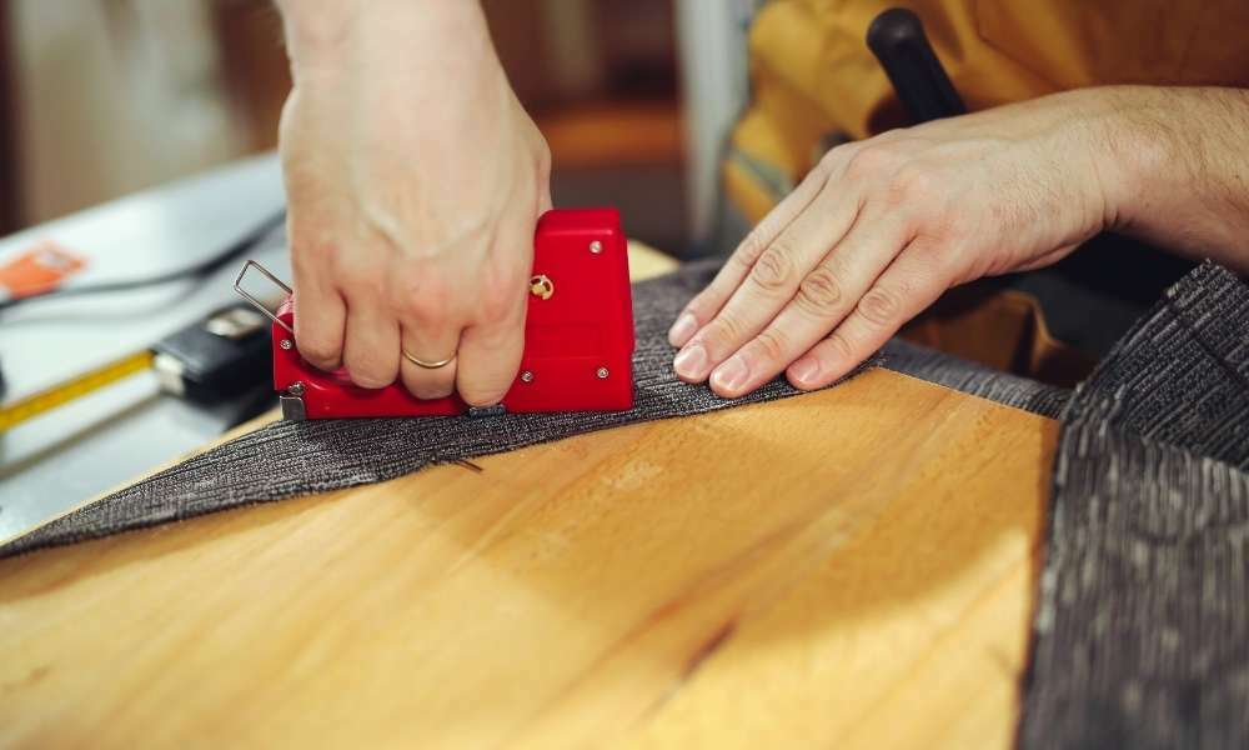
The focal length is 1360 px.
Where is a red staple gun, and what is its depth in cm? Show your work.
Location: (553, 336)
Endpoints: (276, 389), (632, 303)
Apparent size = √((632 - 276)² + (389 - 303)²) = 366 px
Physical size ≈ 15.5 cm
Depth = focal length · physical size / apparent size = 1360 · 15.5 / 366 = 57.6 cm
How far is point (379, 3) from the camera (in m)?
0.50
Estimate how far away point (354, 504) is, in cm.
53.9
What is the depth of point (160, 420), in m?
0.67
